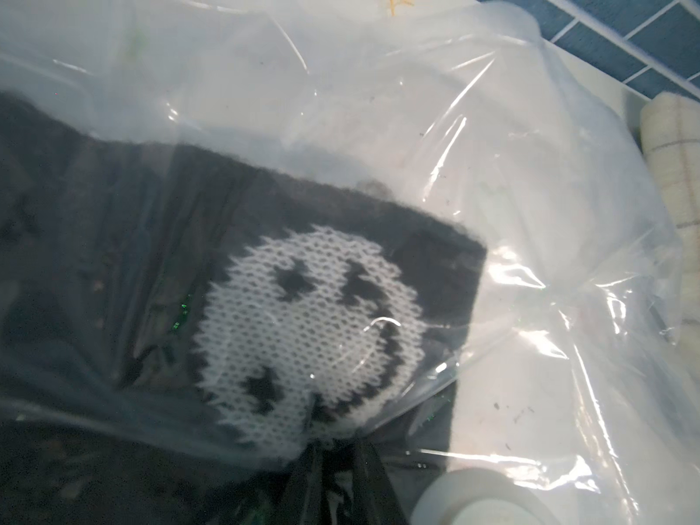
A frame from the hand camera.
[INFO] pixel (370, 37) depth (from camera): 0.169 metres
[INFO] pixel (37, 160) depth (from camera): 0.092 metres
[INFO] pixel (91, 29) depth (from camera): 0.110 metres
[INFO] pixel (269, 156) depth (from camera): 0.127 metres
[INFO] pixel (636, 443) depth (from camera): 0.188 metres
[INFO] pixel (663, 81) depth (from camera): 0.341 metres
